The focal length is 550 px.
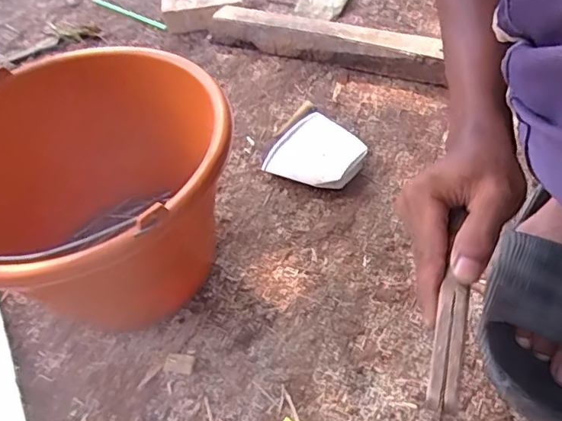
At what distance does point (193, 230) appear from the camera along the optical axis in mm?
499

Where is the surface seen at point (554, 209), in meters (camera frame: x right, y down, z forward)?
(0.245, -0.001, 0.466)

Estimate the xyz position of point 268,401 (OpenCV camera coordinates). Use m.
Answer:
(-0.009, 0.155, 0.455)

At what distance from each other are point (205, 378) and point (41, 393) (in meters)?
0.137

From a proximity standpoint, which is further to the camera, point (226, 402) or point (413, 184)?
point (226, 402)

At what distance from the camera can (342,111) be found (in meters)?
0.687

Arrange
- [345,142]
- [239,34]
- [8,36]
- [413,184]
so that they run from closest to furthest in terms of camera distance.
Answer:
[413,184] → [345,142] → [239,34] → [8,36]

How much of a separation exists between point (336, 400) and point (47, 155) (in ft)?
1.122

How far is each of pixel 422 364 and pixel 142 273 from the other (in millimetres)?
247

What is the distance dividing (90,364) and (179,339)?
78 mm

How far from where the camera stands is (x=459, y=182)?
0.338m

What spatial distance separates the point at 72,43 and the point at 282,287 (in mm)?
541

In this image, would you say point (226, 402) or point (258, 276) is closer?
point (226, 402)

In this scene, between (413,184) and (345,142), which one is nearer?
(413,184)

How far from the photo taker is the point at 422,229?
0.338 metres

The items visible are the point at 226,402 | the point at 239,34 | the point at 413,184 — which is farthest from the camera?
the point at 239,34

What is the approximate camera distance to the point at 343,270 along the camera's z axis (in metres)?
0.527

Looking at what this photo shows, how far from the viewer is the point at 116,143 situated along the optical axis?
59.6 centimetres

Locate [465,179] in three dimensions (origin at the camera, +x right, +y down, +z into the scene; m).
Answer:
(0.118, -0.020, 0.337)

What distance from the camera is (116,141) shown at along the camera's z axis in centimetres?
59.6

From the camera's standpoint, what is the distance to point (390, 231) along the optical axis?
54.7 centimetres

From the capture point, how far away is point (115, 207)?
0.601 metres

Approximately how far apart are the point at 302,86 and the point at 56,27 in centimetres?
41.7
